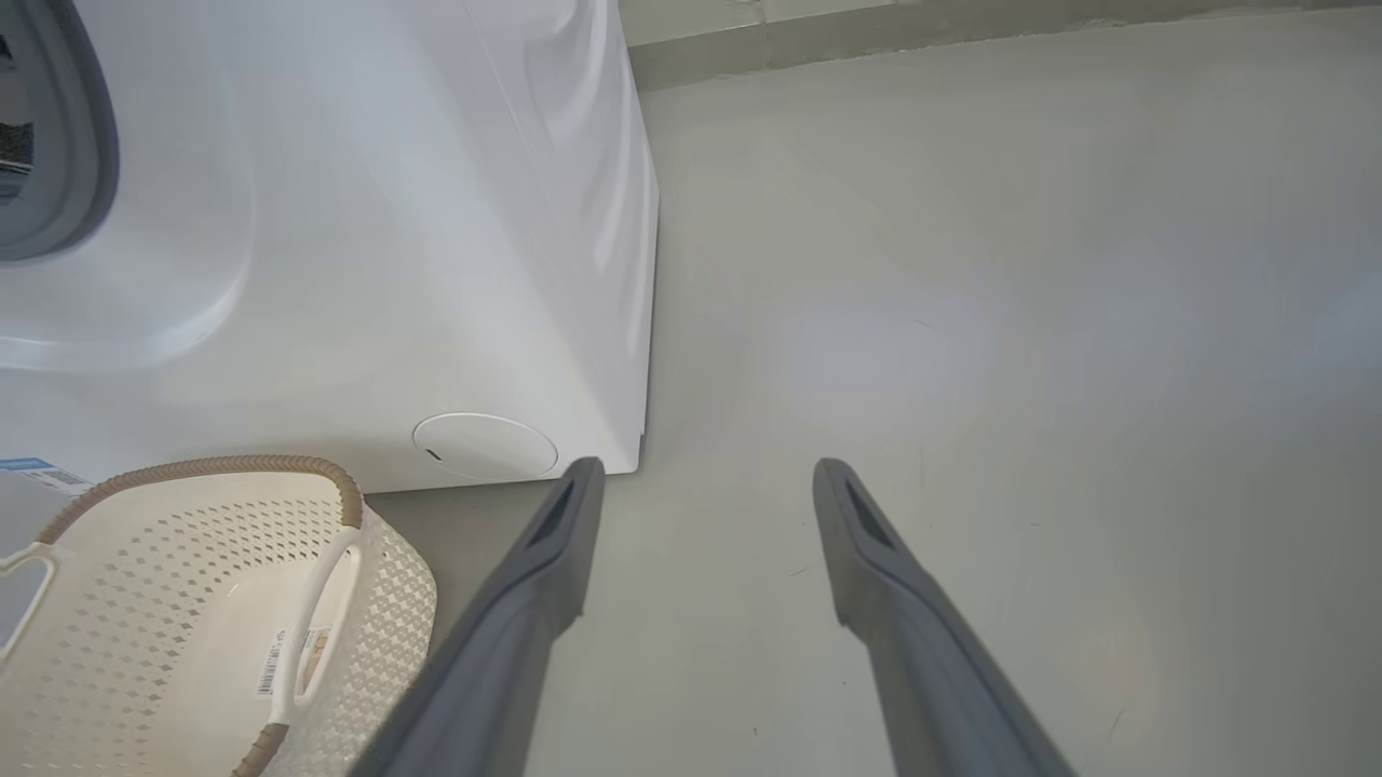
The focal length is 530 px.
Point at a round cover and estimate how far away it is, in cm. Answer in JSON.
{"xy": [485, 445], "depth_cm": 41.0}
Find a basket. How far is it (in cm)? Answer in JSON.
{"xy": [163, 560], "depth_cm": 42.7}
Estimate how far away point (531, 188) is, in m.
0.272
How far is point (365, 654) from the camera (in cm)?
32.3
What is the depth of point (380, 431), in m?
0.391
